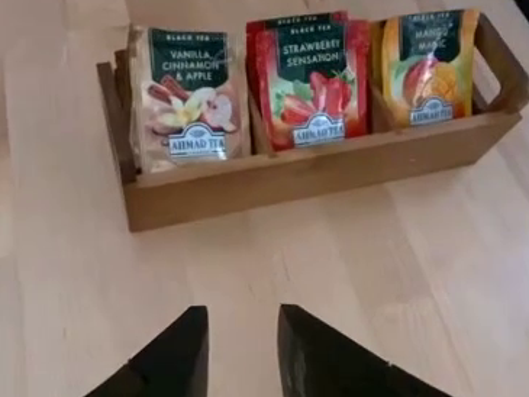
Counting only the direction the gripper points, the orange pack seen at (425, 68) is ahead of the jaw tips by 20.1 centimeters.
In the end effector's frame, the orange pack seen at (425, 68)'s up/down displacement from the approach line is 6.0 centimeters up.
The off-center distance of the orange pack seen at (425, 68) from the gripper centerline is 12.1 centimeters right.
